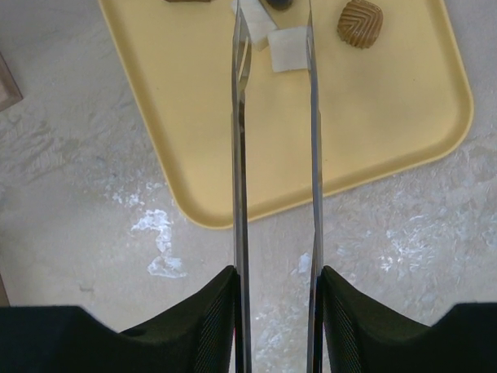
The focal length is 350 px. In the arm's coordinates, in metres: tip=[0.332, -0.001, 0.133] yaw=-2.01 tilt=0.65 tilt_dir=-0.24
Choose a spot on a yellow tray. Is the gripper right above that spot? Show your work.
Yellow tray: at (394, 91)
Going straight down, the gripper lands at: (304, 212)
Offset right in the image ≈ 0.064 m
Offset up in the image ≈ 0.087 m
Image right, in the arm's axes = (cos(yaw), sin(yaw)) = (cos(-2.01), sin(-2.01)) = (-0.425, -0.905)
Image up, in the arm's axes = (-sin(yaw), cos(yaw)) = (0.905, -0.425)
Move = offset right * image right + offset up * image up = 0.064 * (-0.425, -0.905) + 0.087 * (0.905, -0.425) = (0.052, -0.095) m
Target = tip + move = (0.332, -0.001) + (0.052, -0.095) = (0.384, -0.096) m
Length of the move = sqrt(0.052^2 + (-0.095)^2) = 0.108 m
Lined up (within 0.02 m)? 0.108 >= 0.02, so no
